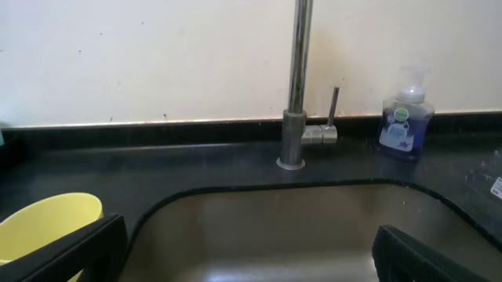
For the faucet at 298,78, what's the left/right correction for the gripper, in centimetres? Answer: 6.4 centimetres right.
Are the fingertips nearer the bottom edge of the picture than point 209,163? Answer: Yes.
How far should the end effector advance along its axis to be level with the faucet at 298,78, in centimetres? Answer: 30.4 centimetres.
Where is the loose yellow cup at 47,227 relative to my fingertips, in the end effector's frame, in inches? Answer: 7.2 inches left; 3.8 inches down; 3.6 inches forward.
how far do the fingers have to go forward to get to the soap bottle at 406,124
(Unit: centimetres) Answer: 34.5 centimetres.
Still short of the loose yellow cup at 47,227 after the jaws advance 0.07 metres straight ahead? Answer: Yes.
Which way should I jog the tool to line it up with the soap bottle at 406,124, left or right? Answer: Right.
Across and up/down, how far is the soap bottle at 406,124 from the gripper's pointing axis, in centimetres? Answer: 26.8 centimetres right; 10.7 centimetres down.
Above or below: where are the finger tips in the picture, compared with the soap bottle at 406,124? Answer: Below.
